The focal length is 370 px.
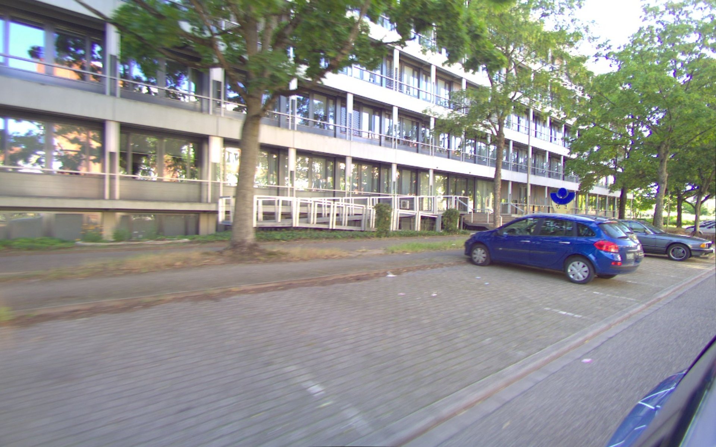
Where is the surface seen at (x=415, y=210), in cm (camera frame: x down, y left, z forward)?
(-50, -369, 2204)

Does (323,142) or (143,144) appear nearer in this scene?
(143,144)

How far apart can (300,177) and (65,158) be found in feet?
34.3

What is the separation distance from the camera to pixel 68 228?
14.2 m

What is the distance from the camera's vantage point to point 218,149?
16.6 metres

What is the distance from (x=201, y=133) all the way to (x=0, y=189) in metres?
7.05

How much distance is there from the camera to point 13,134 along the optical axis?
43.4 feet

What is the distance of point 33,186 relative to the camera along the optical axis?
13.6 m

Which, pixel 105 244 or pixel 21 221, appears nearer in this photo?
pixel 105 244

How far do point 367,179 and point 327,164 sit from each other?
3.28m

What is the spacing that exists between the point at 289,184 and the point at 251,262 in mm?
12127

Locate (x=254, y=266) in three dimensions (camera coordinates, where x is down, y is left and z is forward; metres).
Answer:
(0.99, 2.12, 7.96)

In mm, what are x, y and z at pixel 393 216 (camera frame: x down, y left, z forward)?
(-150, -1985, 18430)

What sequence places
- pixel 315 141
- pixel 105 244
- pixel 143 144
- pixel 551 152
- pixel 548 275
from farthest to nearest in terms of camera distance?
pixel 551 152
pixel 315 141
pixel 143 144
pixel 105 244
pixel 548 275

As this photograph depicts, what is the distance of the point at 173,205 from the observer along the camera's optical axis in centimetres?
1539

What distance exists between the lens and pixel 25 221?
1344 centimetres

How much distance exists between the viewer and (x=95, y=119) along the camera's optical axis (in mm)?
13893

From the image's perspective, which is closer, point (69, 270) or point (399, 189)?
point (69, 270)

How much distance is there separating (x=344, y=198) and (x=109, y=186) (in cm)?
1011

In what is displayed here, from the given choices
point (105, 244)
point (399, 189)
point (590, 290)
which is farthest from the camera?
point (399, 189)

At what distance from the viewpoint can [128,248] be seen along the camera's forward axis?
33.1 ft

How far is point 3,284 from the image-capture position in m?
5.75

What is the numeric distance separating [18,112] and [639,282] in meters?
19.8
